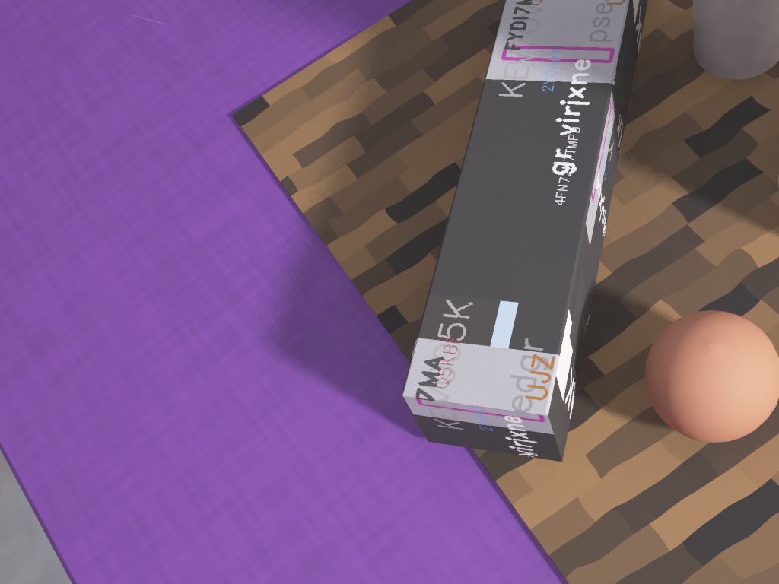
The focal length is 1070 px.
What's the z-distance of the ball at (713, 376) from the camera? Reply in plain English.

As far as I can tell, the ball at (713, 376) is 30.6 cm from the camera.

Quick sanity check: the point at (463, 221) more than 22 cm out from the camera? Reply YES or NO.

YES

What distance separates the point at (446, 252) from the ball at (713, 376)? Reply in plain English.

As the crow flies, the point at (446, 252) to the ball at (713, 376) is 9.2 cm.

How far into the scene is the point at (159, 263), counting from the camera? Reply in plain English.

Relative to the camera, the point at (159, 263) sits at a depth of 42.9 cm.

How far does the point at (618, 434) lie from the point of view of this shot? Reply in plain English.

Seen from the camera, the point at (618, 434) lies at a depth of 34.4 cm.

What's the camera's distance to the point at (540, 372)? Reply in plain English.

In camera coordinates, the point at (540, 372) has a depth of 31.8 cm.

